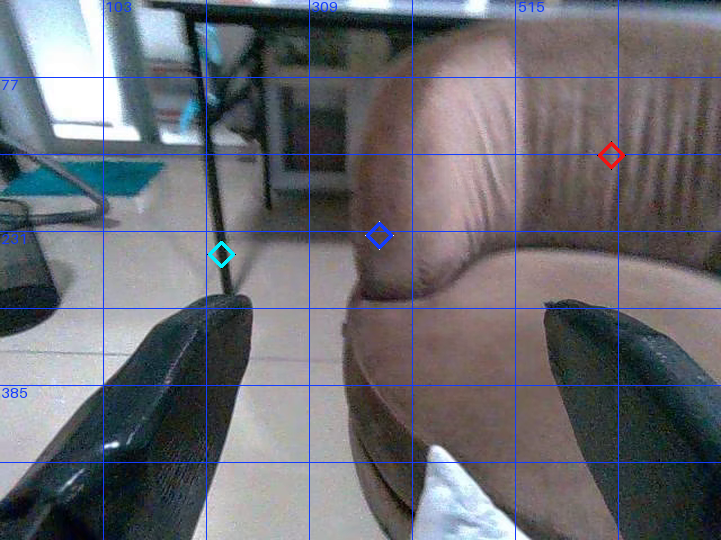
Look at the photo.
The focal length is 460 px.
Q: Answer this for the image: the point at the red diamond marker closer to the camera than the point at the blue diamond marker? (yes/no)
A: No
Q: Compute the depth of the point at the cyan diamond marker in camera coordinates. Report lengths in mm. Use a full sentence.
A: The point at the cyan diamond marker has a depth from the camera of 1112 mm.
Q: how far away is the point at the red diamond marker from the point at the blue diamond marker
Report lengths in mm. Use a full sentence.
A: The Euclidean distance from the point at the blue diamond marker to the point at the red diamond marker measures 417 mm.
